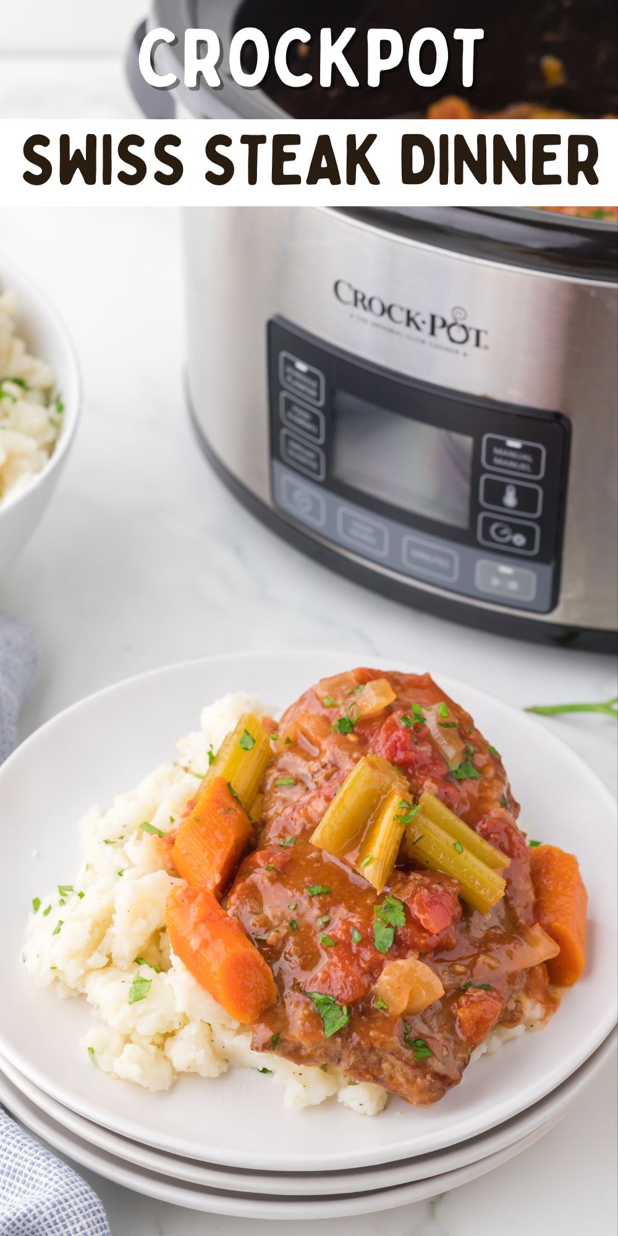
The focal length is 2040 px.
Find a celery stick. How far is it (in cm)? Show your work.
Location: (452, 861)
Edges: (406, 824), (499, 900)
Size in pixels = √((499 - 406)² + (900 - 824)²) = 120 px
True size ≈ 4.4 cm
Depth = focal length · true size / size in pixels = 2040 · 4.4 / 120 = 74.8 cm
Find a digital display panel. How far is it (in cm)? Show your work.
Location: (402, 460)
Edges: (334, 420), (468, 499)
Size in pixels = √((468 - 334)² + (499 - 420)²) = 156 px
True size ≈ 7.2 cm
Depth = focal length · true size / size in pixels = 2040 · 7.2 / 156 = 94.2 cm
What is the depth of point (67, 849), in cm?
82.7
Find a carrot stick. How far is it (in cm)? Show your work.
Location: (561, 910)
Edges: (551, 845), (571, 985)
Size in pixels = √((571 - 551)² + (985 - 845)²) = 141 px
True size ≈ 5.4 cm
Depth = focal length · true size / size in pixels = 2040 · 5.4 / 141 = 78.1 cm
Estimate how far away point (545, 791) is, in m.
0.85
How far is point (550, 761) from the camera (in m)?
0.86
